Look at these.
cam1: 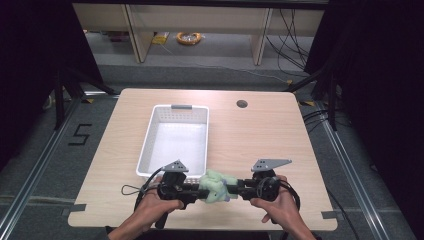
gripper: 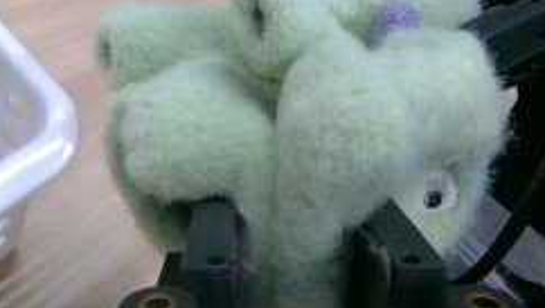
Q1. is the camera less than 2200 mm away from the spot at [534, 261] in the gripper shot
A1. Yes.

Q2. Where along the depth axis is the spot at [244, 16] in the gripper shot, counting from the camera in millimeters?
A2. 99 mm.

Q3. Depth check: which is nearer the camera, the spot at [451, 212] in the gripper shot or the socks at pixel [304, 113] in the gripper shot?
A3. The socks at pixel [304, 113] in the gripper shot.

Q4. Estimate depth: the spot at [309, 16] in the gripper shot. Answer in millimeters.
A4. 96 mm.

